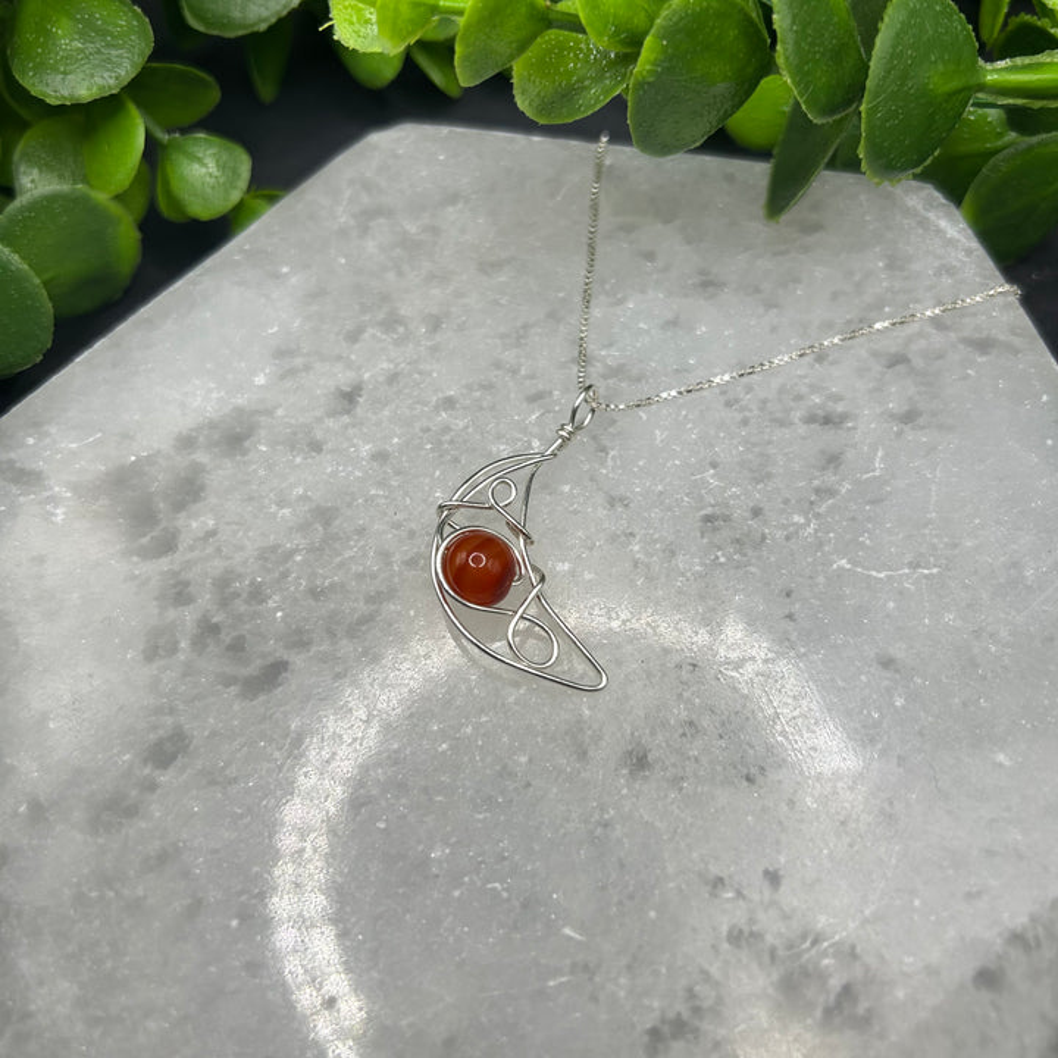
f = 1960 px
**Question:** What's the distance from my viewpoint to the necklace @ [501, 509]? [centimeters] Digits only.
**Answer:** 23.3

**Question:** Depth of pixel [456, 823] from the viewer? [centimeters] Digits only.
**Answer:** 21.6

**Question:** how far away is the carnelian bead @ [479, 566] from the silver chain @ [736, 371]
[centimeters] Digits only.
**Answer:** 4.2

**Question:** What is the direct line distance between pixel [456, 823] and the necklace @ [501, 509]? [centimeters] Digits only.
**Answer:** 3.9

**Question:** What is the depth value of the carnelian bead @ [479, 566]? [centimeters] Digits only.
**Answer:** 22.9

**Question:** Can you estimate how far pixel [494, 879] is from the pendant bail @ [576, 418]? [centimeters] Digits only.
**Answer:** 5.8

